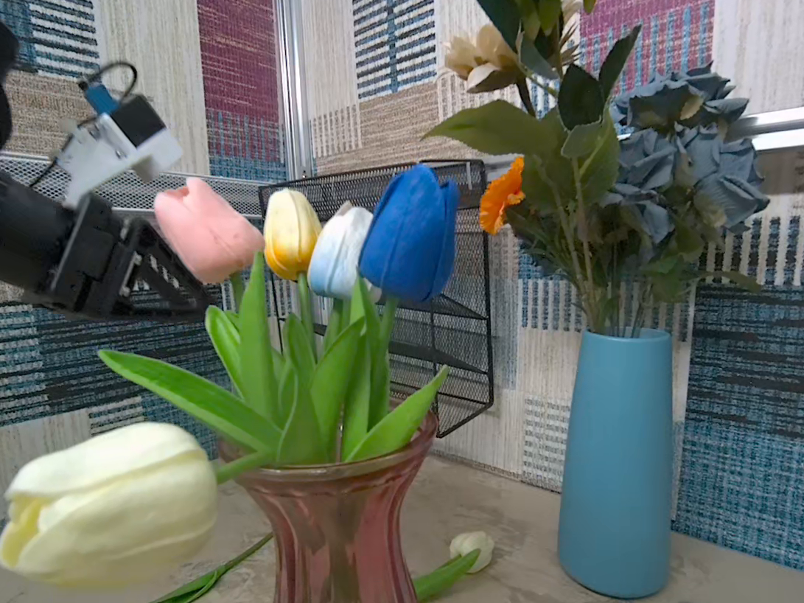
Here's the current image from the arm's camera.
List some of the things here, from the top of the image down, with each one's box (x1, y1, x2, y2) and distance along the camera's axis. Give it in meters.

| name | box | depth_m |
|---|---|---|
| blue rose | [611, 66, 748, 130] | 0.408 |
| blue rose | [678, 128, 769, 231] | 0.389 |
| blue rose | [602, 130, 684, 254] | 0.403 |
| orange flower | [480, 157, 525, 234] | 0.462 |
| blue tulip | [359, 164, 460, 302] | 0.180 |
| yellow tulip | [264, 189, 321, 282] | 0.260 |
| white tulip | [307, 202, 380, 302] | 0.210 |
| blue vase | [558, 330, 676, 599] | 0.418 |

